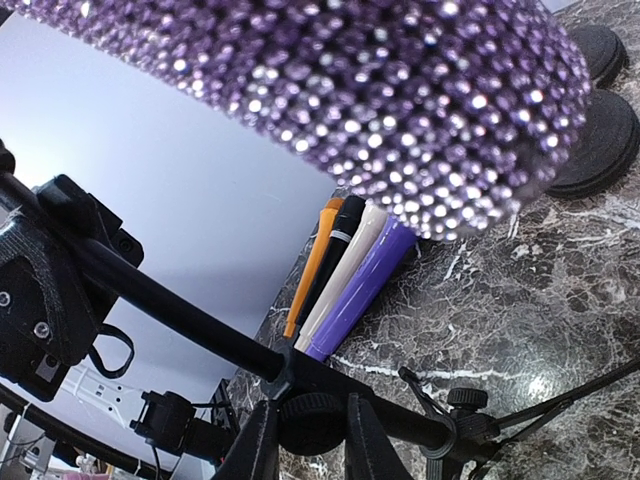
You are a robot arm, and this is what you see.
Need depth of point (246,393) from the camera. (Unit: mm) Answer in a sentence.
The camera sees point (246,393) at a depth of 529 millimetres.
Need depth of point (131,133) from the camera. (Unit: mm) Answer in a sentence.
The camera sees point (131,133) at a depth of 619 millimetres.
Need depth of point (403,328) from the camera. (Unit: mm) Answer in a sentence.
The camera sees point (403,328) at a depth of 306 millimetres.
Need depth of point (416,416) from the camera. (Unit: mm) Answer in a sentence.
The camera sees point (416,416) at a depth of 123 millimetres.
Need depth of point (117,161) from the camera. (Unit: mm) Answer in a sentence.
The camera sees point (117,161) at a depth of 609 millimetres.
Need depth of point (269,154) from the camera. (Unit: mm) Answer in a sentence.
The camera sees point (269,154) at a depth of 723 millimetres.
how far away is point (269,154) from point (121,283)
(Unit: mm) Answer in a sentence.
distance from point (121,283) to point (269,154) is roughly 665 millimetres
What's the z-distance of point (121,283) from the camera (mm)? Answer in a sentence.
From where the picture was taken, point (121,283) is about 90 millimetres away.
